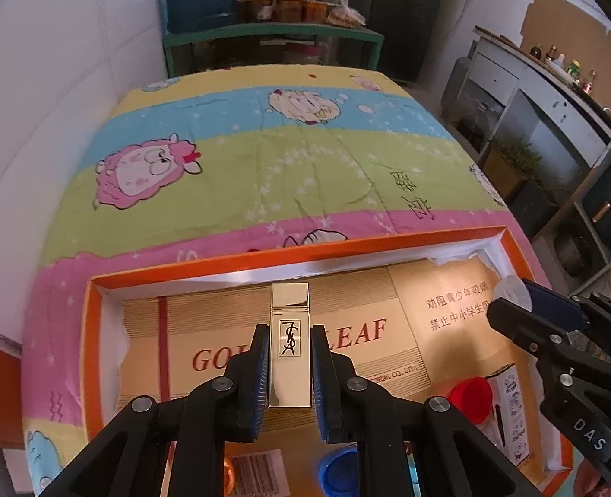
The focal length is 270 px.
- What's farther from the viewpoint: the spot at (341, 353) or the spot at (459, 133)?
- the spot at (459, 133)
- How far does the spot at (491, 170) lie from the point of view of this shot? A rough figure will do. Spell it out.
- one thousand sixty-three millimetres
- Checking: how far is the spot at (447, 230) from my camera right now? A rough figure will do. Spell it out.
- one hundred sixty-two millimetres
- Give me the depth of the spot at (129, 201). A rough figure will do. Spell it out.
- one hundred ninety millimetres
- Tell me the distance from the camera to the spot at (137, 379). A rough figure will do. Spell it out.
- one hundred fifteen millimetres
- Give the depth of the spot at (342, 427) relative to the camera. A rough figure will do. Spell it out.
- sixty-four millimetres
